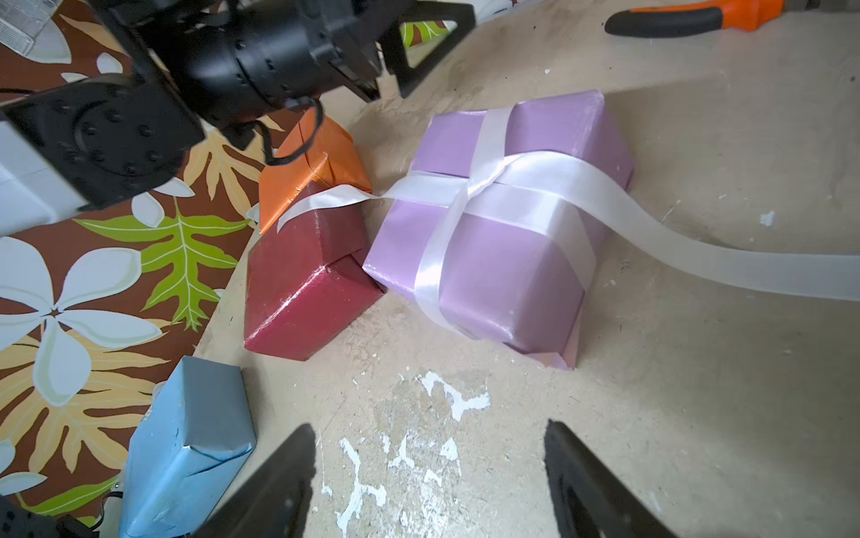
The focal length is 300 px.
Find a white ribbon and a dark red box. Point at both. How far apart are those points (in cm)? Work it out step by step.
White ribbon: at (526, 189), depth ≈ 16.0 cm
Dark red box: at (309, 290), depth ≈ 27.8 cm
Difference in the image plane ≈ 17.2 cm
Depth difference = 27.8 − 16.0 = 11.8 cm
Distance = √(difference in the image plane² + depth difference²) = √(17.2² + 11.8²) = 20.9 cm
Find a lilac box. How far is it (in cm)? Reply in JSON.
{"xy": [512, 294], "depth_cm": 14.8}
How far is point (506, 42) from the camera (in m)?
0.343
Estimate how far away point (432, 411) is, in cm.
24.1
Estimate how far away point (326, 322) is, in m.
0.316
